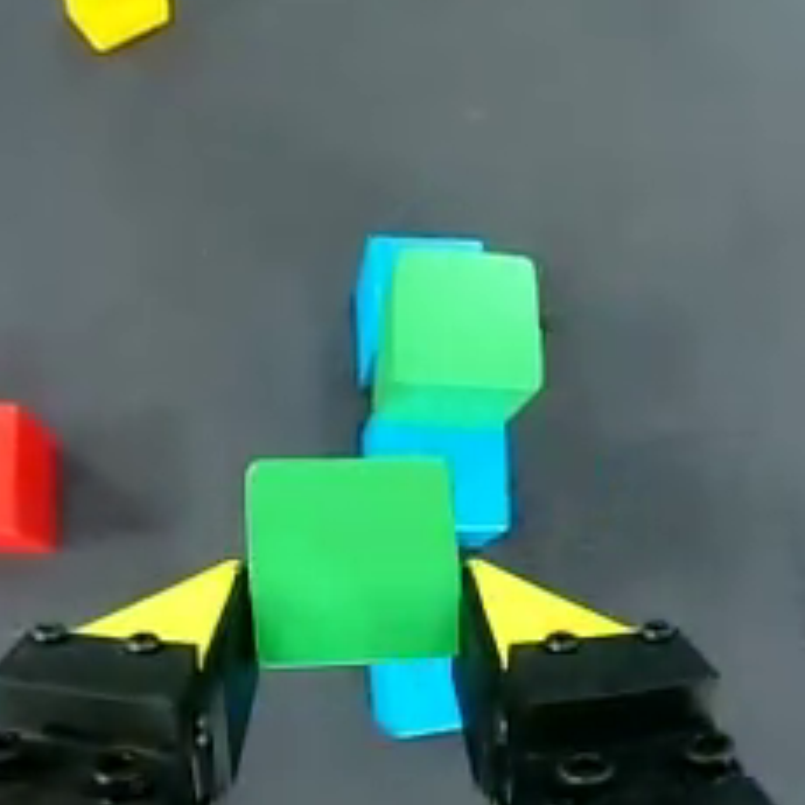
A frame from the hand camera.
* **the green cube @ <351, 537> real width:** 2.8cm.
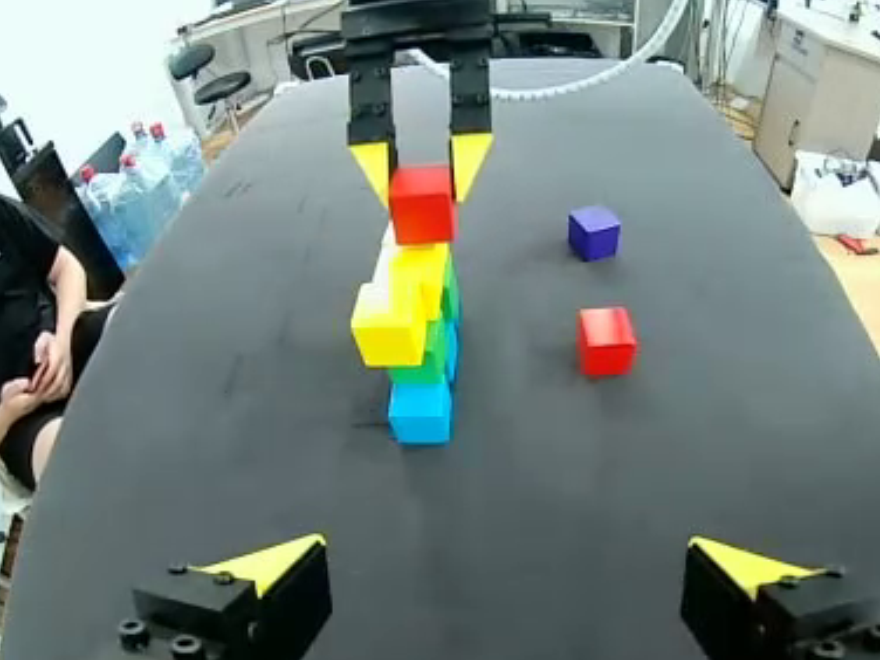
* **the yellow cube @ <385, 314> real width:** 3.5cm.
